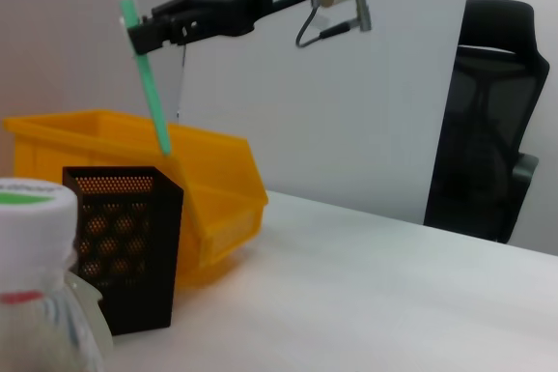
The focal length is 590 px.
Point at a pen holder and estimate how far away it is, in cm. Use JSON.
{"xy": [127, 237], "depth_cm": 41.6}
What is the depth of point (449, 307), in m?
0.564
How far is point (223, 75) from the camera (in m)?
0.893
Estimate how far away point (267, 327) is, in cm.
47.6
